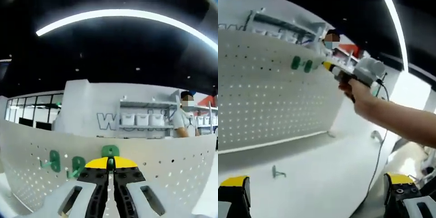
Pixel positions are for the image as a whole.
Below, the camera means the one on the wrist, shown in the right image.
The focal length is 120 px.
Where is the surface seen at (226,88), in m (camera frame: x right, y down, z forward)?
(-0.249, -0.059, 0.219)

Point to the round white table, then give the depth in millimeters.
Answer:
[319,191], 308 millimeters

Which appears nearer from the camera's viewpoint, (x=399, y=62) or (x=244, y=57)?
(x=244, y=57)

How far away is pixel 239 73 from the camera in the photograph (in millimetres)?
232

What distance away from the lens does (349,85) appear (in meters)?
0.355

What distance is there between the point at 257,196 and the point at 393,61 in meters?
6.153

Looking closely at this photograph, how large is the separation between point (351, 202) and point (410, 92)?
222.09 inches

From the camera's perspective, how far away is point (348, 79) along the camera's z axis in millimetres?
325

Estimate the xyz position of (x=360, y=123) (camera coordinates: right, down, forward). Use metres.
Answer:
(0.302, 0.128, 1.051)

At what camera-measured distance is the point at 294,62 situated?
0.337 metres

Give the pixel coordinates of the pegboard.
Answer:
(240,95)

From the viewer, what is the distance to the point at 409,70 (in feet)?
14.486

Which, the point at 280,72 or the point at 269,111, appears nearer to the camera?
the point at 280,72

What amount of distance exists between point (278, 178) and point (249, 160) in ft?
0.382

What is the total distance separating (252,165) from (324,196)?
24.8cm

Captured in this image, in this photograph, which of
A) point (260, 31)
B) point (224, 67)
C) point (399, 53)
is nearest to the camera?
point (224, 67)

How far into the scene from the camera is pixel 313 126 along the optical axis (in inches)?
22.45

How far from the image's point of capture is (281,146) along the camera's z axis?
0.433m

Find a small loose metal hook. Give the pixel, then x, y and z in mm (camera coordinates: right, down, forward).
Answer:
[276,173], at (-154, 198, 310)

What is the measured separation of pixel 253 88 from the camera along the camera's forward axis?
0.281m
